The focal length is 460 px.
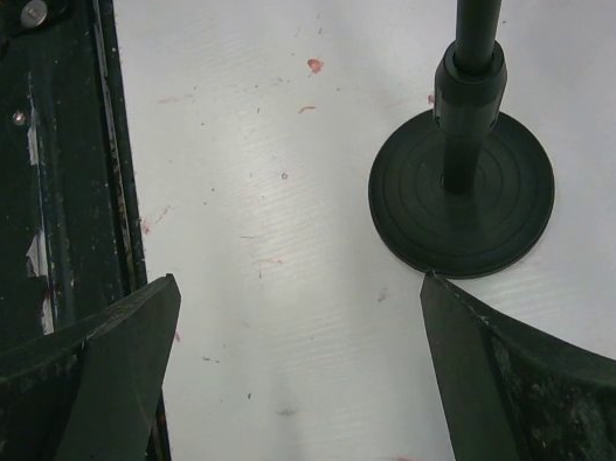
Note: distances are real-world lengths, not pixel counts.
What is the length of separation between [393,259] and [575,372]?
21.9 cm

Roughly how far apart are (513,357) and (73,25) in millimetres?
463

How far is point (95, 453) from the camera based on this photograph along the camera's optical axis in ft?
0.31

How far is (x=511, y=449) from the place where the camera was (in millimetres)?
81

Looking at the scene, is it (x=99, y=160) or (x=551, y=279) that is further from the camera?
(x=99, y=160)

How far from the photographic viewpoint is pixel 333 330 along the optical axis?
290 mm

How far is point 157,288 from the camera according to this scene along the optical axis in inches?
5.26

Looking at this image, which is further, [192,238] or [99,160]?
[99,160]

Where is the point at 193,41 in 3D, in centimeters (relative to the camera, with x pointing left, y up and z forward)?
(9.2, 15.3, 37.0)

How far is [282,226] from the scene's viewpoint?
315 mm

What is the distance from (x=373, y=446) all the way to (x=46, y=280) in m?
0.27

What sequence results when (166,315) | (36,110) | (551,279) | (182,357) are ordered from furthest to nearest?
(36,110) → (182,357) → (551,279) → (166,315)

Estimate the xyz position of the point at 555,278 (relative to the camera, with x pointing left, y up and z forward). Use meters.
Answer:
(-0.143, -0.028, 0.261)

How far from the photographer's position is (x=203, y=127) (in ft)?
1.15

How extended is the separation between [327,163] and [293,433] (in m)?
0.18

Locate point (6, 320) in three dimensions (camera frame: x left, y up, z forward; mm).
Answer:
(236, -70, 360)

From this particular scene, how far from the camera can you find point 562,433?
0.06 meters

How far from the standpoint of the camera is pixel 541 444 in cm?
7.0

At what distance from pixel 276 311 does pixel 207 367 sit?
61 mm

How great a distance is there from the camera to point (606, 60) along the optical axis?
0.913 feet

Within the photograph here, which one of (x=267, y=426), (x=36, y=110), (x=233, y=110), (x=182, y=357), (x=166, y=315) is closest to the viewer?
(x=166, y=315)

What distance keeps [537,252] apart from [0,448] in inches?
10.60

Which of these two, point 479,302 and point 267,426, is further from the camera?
point 267,426
